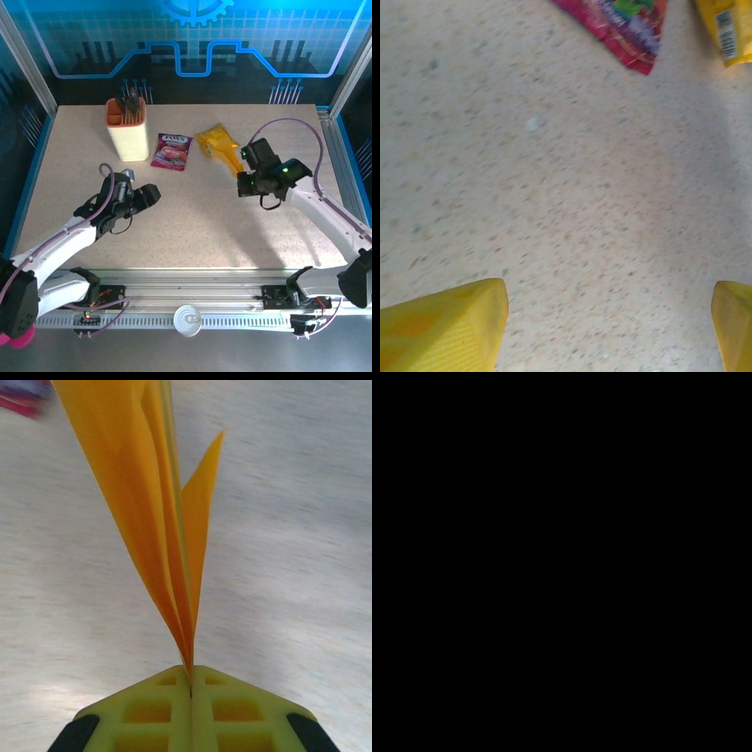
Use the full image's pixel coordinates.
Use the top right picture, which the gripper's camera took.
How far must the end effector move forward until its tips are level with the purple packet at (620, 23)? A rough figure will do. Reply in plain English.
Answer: Measured along the approach axis, the fingertips are short of the purple packet at (620, 23) by 197 mm.
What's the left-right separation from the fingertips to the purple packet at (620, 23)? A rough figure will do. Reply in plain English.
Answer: Relative to the jaws, the side-to-side position of the purple packet at (620, 23) is 7 mm to the right.
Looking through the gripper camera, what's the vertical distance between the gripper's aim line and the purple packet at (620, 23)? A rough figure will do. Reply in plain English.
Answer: To line the gripper up with the purple packet at (620, 23) in its own frame, it must move 79 mm up.
